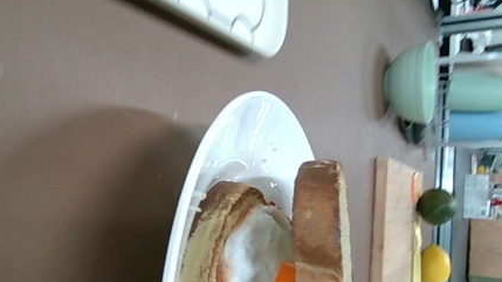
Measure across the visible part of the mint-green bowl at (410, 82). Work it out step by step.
True size ≈ 10.5 cm
Edges: (410, 48), (410, 121)
Apparent size = 121 - 48 = 73 px
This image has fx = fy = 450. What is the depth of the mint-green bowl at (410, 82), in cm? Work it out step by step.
Distance = focal length * true size / apparent size = 450 * 10.5 / 73 = 64.7 cm
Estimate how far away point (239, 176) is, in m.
0.216
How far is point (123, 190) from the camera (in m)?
0.214
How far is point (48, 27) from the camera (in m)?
0.178
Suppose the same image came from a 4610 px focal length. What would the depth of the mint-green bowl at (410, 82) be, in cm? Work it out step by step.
Distance = focal length * true size / apparent size = 4610 * 10.5 / 73 = 663.1 cm
